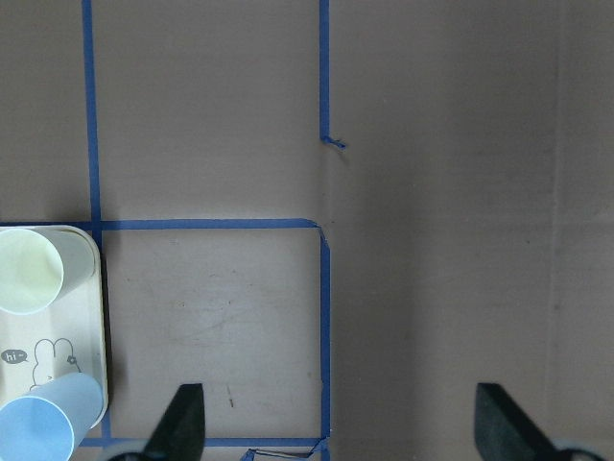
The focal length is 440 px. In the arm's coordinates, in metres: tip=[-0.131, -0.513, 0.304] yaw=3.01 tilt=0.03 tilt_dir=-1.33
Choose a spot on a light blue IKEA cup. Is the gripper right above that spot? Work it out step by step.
Light blue IKEA cup: pixel (45, 423)
Going straight down, the gripper lands at: (325, 264)
Error right in the image: about -0.287 m
Error up in the image: about -0.156 m
Image right, in the arm's axes = (cos(yaw), sin(yaw)) = (cos(3.01), sin(3.01)) = (-0.991, 0.131)
Image up, in the arm's axes = (-sin(yaw), cos(yaw)) = (-0.131, -0.991)
Move = error right * image right + error up * image up = -0.287 * (-0.991, 0.131) + (-0.156) * (-0.131, -0.991) = (0.305, 0.117) m
Target = tip + move = (-0.131, -0.513) + (0.305, 0.117) = (0.174, -0.396) m
Length of the move = sqrt(0.305^2 + 0.117^2) = 0.327 m
Lined up (within 0.02 m)? 0.327 >= 0.02, so no
